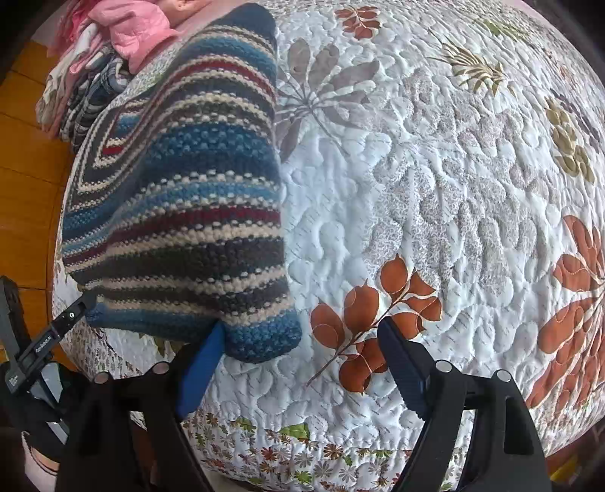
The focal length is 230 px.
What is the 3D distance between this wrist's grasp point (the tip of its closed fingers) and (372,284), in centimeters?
4.5

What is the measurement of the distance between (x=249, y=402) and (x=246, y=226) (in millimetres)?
128

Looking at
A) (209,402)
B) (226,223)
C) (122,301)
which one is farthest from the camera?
(209,402)

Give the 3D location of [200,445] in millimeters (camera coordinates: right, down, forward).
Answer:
(-96, 176, 148)

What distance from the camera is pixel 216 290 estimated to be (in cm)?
10.0

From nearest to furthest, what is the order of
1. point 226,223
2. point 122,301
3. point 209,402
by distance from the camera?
point 226,223, point 122,301, point 209,402

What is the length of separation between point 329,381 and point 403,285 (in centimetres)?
7.5

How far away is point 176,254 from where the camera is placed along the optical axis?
0.324ft

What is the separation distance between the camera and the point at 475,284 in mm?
111

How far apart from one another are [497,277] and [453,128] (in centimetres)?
10.6

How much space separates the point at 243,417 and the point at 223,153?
178 mm

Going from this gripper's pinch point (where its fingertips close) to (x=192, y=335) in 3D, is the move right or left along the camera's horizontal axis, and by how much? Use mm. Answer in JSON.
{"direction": "left", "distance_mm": 62}

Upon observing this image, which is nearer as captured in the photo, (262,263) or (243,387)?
(262,263)

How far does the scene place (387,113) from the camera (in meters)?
0.14

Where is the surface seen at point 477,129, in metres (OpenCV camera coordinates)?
(0.127, -0.093, 0.114)

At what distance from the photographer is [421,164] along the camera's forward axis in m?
0.13

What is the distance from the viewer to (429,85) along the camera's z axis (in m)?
0.13

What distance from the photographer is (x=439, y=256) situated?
4.77 inches

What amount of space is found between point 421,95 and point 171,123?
17.5cm

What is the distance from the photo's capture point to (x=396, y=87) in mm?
139

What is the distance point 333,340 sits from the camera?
0.446 ft

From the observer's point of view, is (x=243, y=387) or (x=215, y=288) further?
(x=243, y=387)

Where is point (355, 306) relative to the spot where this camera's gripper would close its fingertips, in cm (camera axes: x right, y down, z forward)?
(3.1, -0.7, 0.5)

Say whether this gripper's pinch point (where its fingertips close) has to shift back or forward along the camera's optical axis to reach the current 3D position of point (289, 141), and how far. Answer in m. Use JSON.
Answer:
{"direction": "forward", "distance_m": 0.043}

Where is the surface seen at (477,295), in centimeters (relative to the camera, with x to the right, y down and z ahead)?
(10.5, 2.2, 11.0)

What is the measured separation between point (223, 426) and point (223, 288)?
135mm

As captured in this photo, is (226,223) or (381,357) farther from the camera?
(381,357)
